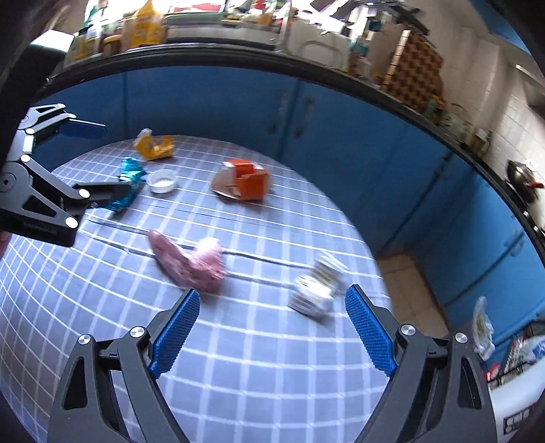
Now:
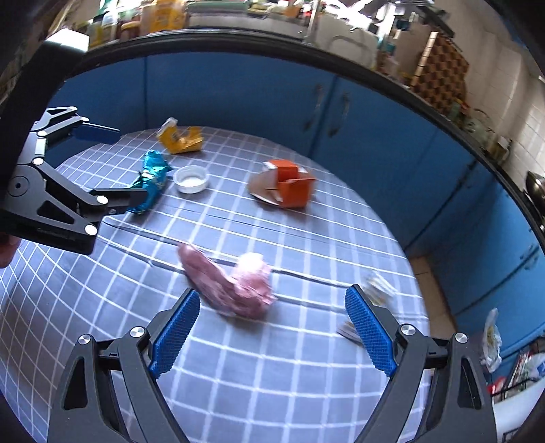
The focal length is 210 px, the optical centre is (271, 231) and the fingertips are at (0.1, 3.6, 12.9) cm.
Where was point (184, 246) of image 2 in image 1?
[152, 231]
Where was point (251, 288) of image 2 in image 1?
[204, 263]
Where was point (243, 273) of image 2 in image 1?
[200, 253]
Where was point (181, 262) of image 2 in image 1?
[151, 247]
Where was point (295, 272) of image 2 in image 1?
[249, 254]
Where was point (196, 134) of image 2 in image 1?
[169, 142]
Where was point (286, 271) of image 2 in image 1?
[240, 253]
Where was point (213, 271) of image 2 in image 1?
[174, 250]
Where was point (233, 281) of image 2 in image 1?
[189, 257]
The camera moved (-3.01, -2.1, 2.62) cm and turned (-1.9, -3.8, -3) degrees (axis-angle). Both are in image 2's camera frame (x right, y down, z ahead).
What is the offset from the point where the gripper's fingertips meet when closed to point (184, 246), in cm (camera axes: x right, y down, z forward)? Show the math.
In image 1: (152, 231)
Lens distortion: significant, but it mostly cancels in the depth
With the camera's turn undone = (152, 231) rotated by (1.9, 3.8, 3) degrees = (170, 218)
Disparity in y = 218 - 246 = -28 px
Pixels from centre = 218 - 231 = -13 px
Depth = (focal length * move down - pixels from centre * move ahead) / disparity = (210 * (-2.1) - (-13) * 2.62) / (-28) = (-441 - (-34.06)) / (-28) = -406.94 / (-28) = 14.5 cm
Right of the camera ≈ -6.4 cm
Down from the camera ≈ 1.1 cm
From the fingertips = (right, down, depth) - fingertips = (-6.4, 1.1, 14.5) - (0.1, 3.6, 12.9) = (-6.5, -2.5, 1.6) cm
Would the fingertips close on that exact spot? no
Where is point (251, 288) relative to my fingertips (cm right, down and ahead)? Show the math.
In image 1: (204, 263)
Lens distortion: small
With the camera's turn undone = (204, 263) rotated by (1.9, 3.8, 3) degrees = (218, 252)
Disparity in y = 252 - 288 = -36 px
Pixels from centre = 252 - 231 = 21 px
Depth = (focal length * move down - pixels from centre * move ahead) / disparity = (210 * (-2.1) - 21 * 2.62) / (-36) = (-441 - 55.02) / (-36) = -496.02 / (-36) = 13.8 cm
Right of the camera = (x - centre x) * depth / focal length = (251 - 271) * 13.8 / 210 = -1.3 cm
Down from the camera = (y - centre y) * depth / focal length = (288 - 231) * 13.8 / 210 = 3.7 cm
From the fingertips = (right, down, depth) - fingertips = (-1.3, 3.7, 13.8) - (0.1, 3.6, 12.9) = (-1.4, 0.1, 0.9) cm
Would the fingertips close on that exact spot? maybe
